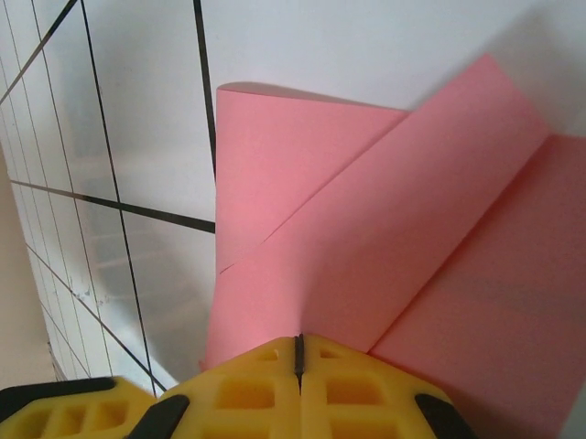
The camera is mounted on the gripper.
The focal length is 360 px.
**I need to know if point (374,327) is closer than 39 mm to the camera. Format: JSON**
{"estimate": false}

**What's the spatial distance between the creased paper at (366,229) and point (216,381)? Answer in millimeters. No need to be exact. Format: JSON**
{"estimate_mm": 41}

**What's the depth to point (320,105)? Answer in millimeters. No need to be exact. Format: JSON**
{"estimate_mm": 74}

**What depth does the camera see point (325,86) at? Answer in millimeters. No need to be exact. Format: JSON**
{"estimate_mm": 73}

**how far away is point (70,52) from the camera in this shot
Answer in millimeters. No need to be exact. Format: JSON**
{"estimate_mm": 193}

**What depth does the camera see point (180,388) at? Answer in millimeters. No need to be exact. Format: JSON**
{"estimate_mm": 67}

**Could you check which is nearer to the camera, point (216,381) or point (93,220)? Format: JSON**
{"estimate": "point (216,381)"}

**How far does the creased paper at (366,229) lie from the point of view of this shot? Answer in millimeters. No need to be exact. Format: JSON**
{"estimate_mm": 73}

